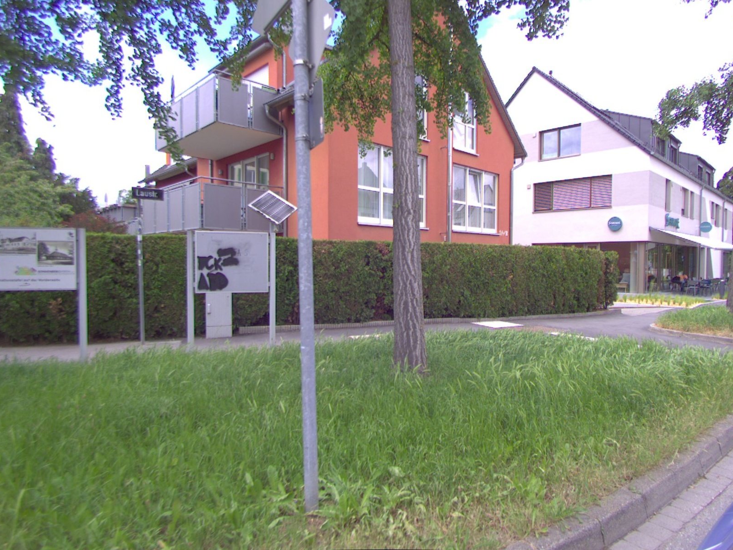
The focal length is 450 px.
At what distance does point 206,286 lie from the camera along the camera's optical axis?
642 cm

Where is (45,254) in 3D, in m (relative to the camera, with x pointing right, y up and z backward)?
(-4.04, 0.25, -5.94)

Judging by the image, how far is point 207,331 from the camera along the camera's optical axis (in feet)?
29.0

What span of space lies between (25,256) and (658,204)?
26.1m

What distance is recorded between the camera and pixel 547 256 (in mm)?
11630

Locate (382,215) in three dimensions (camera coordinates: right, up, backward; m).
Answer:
(0.50, 1.67, -13.24)

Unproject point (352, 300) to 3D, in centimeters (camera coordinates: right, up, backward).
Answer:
(-29, -53, -985)

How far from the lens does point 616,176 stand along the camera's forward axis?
23390mm

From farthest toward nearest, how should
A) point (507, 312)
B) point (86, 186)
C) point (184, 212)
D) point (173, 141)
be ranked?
point (86, 186) → point (184, 212) → point (507, 312) → point (173, 141)

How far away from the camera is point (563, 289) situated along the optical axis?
1193 cm

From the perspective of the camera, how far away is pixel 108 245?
8536 mm

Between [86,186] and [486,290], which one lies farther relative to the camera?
[86,186]

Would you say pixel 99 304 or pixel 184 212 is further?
pixel 184 212

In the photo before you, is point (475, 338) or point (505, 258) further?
point (505, 258)

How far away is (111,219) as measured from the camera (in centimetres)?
1686

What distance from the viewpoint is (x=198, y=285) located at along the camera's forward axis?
634 cm

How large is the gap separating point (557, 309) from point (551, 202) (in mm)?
16121

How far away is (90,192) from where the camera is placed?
44.3 meters

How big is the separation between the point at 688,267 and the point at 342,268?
98.8ft

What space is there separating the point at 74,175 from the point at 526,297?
152 ft

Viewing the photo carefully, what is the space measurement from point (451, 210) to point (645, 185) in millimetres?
13546

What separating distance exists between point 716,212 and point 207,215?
3887 centimetres

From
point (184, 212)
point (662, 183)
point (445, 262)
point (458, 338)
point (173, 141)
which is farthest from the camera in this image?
point (662, 183)
